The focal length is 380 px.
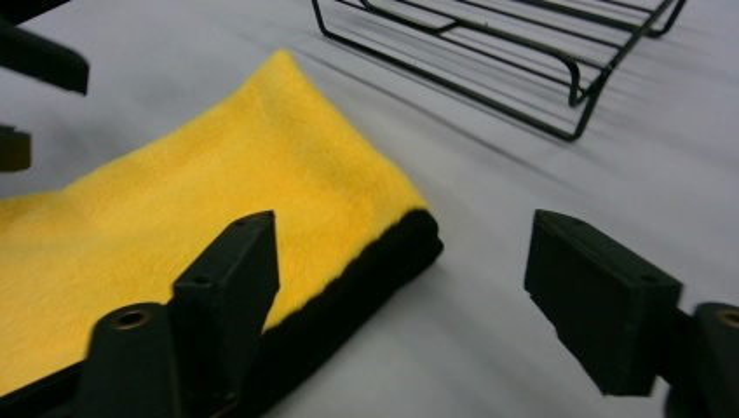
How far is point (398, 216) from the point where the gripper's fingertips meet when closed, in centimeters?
5.1

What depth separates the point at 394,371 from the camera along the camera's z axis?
0.472ft

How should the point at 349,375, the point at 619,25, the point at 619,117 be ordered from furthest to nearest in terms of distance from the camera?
the point at 619,25 → the point at 619,117 → the point at 349,375

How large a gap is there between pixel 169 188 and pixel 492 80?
19.6 centimetres

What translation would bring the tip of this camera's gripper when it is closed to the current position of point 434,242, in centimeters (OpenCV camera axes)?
(2.0, 0.9, 5.5)

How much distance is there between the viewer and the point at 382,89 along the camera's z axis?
0.240 m

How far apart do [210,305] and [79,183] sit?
19.4 centimetres

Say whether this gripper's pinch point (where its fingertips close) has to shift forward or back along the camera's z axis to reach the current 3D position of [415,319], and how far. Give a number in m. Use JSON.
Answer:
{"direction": "forward", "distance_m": 0.042}

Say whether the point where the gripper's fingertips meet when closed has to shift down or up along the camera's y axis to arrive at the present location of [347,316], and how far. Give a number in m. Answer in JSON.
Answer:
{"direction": "down", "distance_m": 0.038}

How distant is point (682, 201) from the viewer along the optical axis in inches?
6.56

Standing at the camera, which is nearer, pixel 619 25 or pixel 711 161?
pixel 711 161

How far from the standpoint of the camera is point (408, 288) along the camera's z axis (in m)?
0.162

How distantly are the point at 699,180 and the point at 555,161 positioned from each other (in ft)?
0.201

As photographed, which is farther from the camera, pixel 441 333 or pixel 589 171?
pixel 589 171

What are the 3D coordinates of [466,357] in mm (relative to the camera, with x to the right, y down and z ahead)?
(37, 57, 143)

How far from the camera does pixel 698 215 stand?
0.162 metres

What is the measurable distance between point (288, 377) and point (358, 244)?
0.059 metres

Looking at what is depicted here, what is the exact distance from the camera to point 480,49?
9.78 inches

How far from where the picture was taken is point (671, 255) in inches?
6.05

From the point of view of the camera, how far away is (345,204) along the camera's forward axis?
0.177 metres

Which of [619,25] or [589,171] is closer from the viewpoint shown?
[589,171]

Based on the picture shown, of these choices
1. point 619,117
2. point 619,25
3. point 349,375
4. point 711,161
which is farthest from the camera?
point 619,25

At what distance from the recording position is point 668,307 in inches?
2.53

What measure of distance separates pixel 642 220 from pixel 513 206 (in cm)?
5.4

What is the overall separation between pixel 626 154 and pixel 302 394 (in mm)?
186

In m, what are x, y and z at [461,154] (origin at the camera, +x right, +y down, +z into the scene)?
(0.049, -0.029, 0.201)

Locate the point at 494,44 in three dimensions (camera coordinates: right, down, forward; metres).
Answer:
(0.083, -0.109, 0.250)
